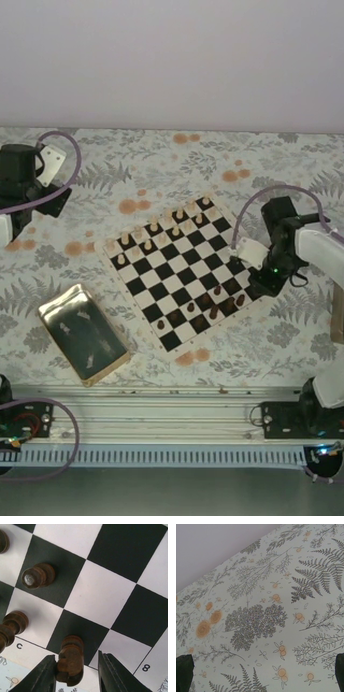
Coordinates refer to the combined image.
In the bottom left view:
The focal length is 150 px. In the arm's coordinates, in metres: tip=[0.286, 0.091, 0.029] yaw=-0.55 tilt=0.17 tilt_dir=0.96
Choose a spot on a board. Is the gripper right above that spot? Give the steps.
Board: at (100, 594)
Going straight down, the gripper lands at: (80, 662)
Error right in the image ≈ 0.014 m
Error up in the image ≈ 0.040 m
Image right, in the arm's axes = (cos(yaw), sin(yaw)) = (cos(-0.55), sin(-0.55)) = (0.853, -0.523)
Image up, in the arm's axes = (-sin(yaw), cos(yaw)) = (0.523, 0.853)
Move = error right * image right + error up * image up = 0.014 * (0.853, -0.523) + 0.040 * (0.523, 0.853) = (0.033, 0.027) m
Goal = tip + move = (0.286, 0.091) + (0.033, 0.027) = (0.319, 0.118) m
Length of the move = sqrt(0.033^2 + 0.027^2) = 0.043 m
Lined up (within 0.02 m)? 0.043 >= 0.02, so no
